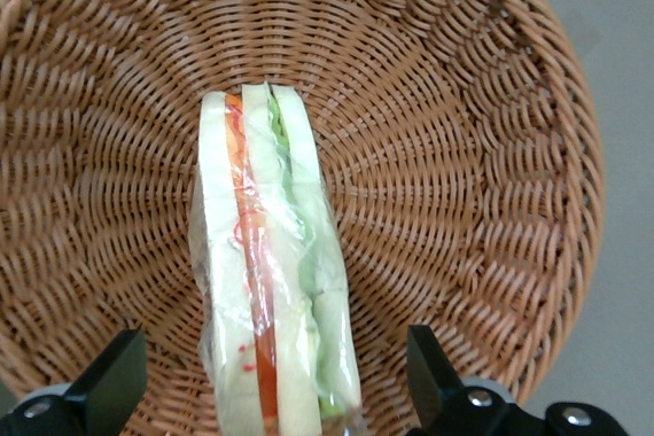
How far would the fingers have to move in a straight line to touch the sandwich at pixel (269,267)? Roughly is fine. Approximately 2 centimetres.
